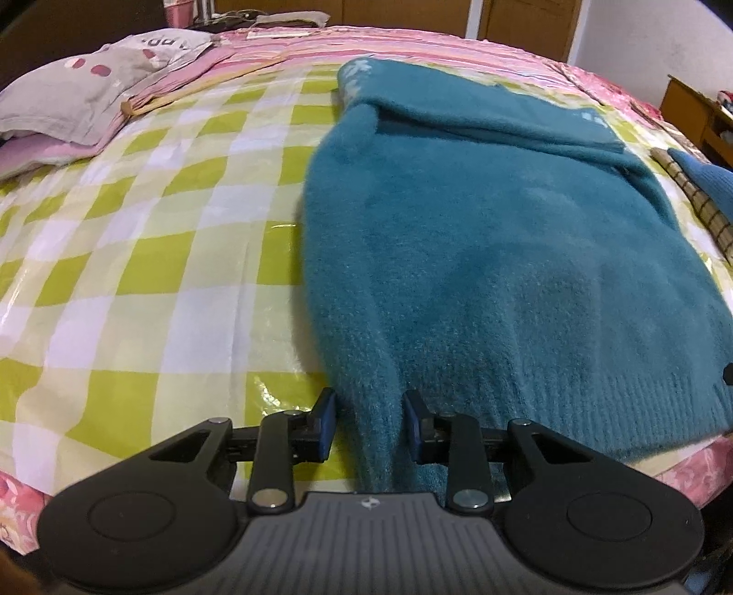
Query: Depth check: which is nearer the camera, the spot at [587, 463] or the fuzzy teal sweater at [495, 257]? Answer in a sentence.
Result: The spot at [587, 463] is in front.
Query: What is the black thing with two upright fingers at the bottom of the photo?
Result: It is the gripper that the camera is mounted with.
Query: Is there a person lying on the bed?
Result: No, nobody is there.
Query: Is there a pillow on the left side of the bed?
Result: Yes, there is.
